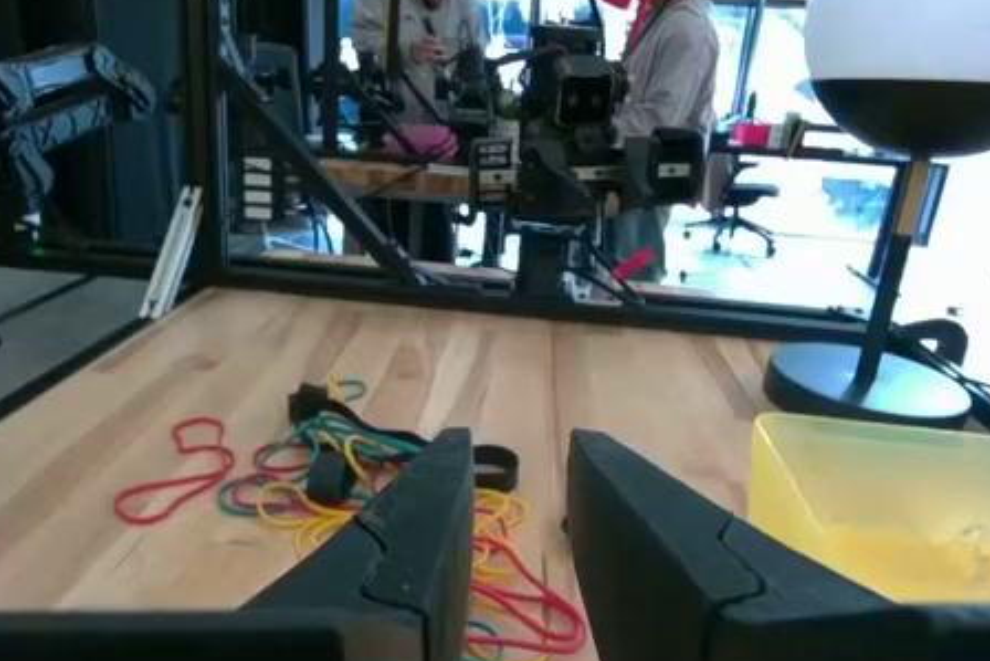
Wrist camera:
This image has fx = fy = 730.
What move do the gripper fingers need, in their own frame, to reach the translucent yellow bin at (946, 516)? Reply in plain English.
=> 276 mm to the right, 190 mm down and 267 mm forward in the hand's frame.
